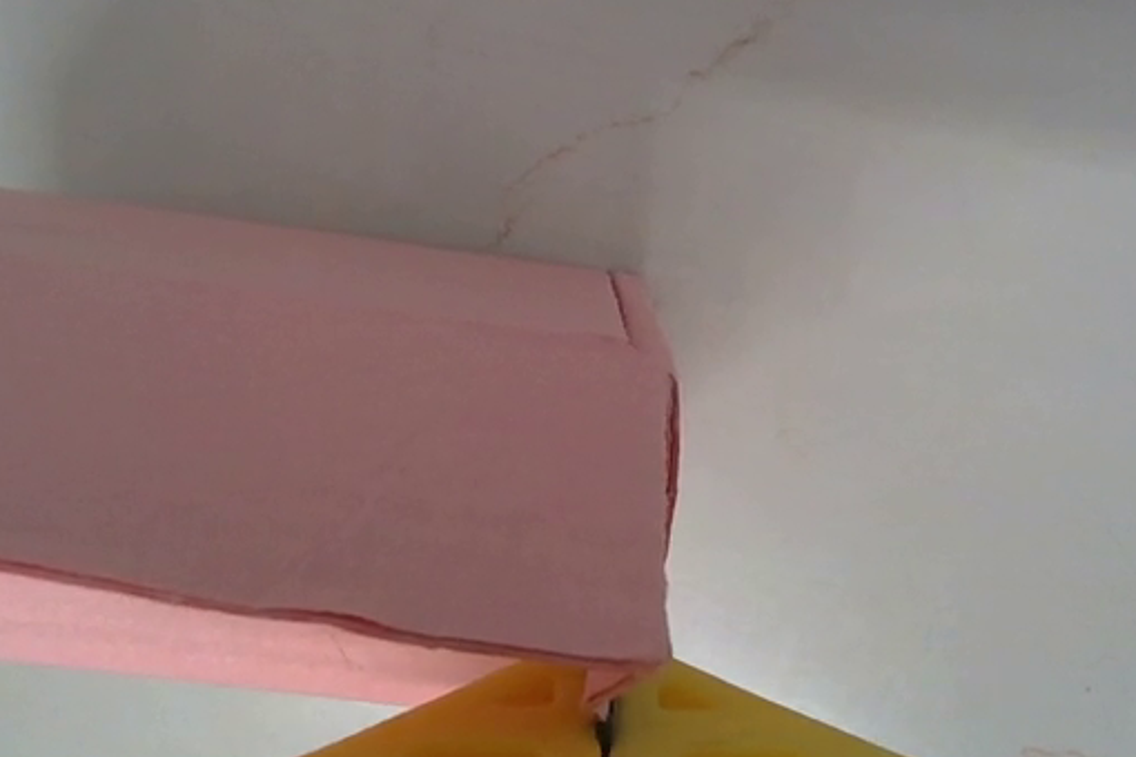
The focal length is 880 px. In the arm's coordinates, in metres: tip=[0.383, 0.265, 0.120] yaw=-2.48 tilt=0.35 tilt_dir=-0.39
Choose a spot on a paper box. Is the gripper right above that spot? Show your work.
Paper box: pixel (268, 470)
Where the gripper would land: (690, 457)
Error right in the image ≈ -0.035 m
Error up in the image ≈ 0.023 m
Image right, in the arm's axes = (cos(yaw), sin(yaw)) = (cos(-2.48), sin(-2.48)) = (-0.789, -0.614)
Image up, in the arm's axes = (-sin(yaw), cos(yaw)) = (0.614, -0.789)
Move = error right × image right + error up × image up = -0.035 × (-0.789, -0.614) + 0.023 × (0.614, -0.789) = (0.042, 0.003) m
Goal = tip + move = (0.383, 0.265) + (0.042, 0.003) = (0.425, 0.268) m
Distance to move = √(0.042² + 0.003²) = 0.042 m
Lined up (within 0.02 m)? 0.042 ≥ 0.02, so no
